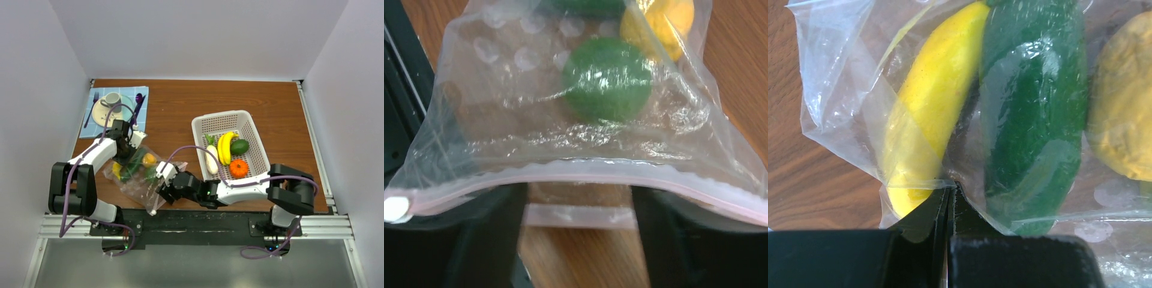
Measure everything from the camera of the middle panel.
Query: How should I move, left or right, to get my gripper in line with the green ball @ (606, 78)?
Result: Right
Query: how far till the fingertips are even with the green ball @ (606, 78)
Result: 7.0 centimetres
